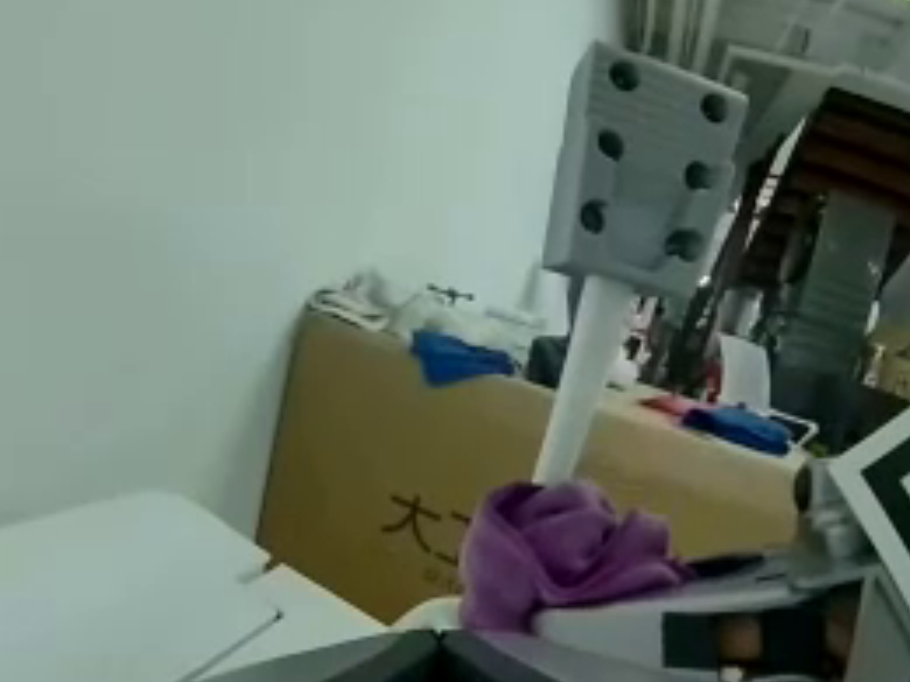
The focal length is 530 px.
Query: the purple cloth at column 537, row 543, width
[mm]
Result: My estimate is 50mm.
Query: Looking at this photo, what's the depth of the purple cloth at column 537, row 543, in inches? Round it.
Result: Depth: 8in.
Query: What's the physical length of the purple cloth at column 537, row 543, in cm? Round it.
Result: Best guess, 8cm.
